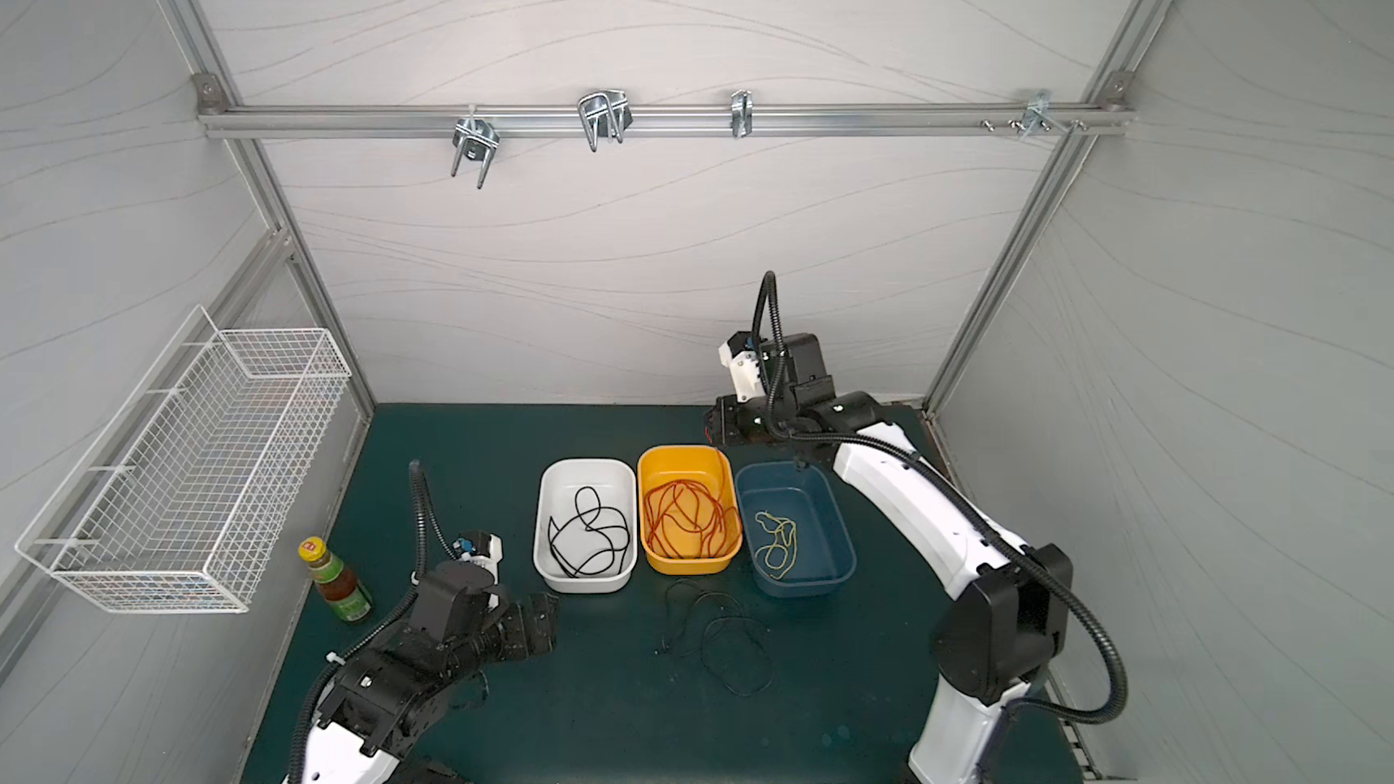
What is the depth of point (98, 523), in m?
0.591
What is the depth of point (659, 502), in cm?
105.3
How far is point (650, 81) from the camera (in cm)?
80.9
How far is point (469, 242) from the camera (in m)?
0.983
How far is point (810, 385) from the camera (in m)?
0.661
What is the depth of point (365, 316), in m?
1.087
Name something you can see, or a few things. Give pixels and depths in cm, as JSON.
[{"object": "tangled cable pile", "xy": [712, 623], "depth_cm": 91.9}, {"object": "white plastic bin", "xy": [586, 530], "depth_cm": 102.0}, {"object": "metal clamp small", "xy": [741, 115], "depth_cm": 80.0}, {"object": "sauce bottle yellow cap", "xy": [340, 589], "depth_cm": 85.3}, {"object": "white wire basket", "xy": [171, 492], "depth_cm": 68.6}, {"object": "metal bracket", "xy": [1037, 112], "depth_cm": 78.1}]
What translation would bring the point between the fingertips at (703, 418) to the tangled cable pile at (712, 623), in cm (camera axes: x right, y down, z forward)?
2.2, 31.3, 5.3
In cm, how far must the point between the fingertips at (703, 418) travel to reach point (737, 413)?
11.2
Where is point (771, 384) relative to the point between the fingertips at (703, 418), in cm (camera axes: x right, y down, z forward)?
5.5, -2.6, -18.6
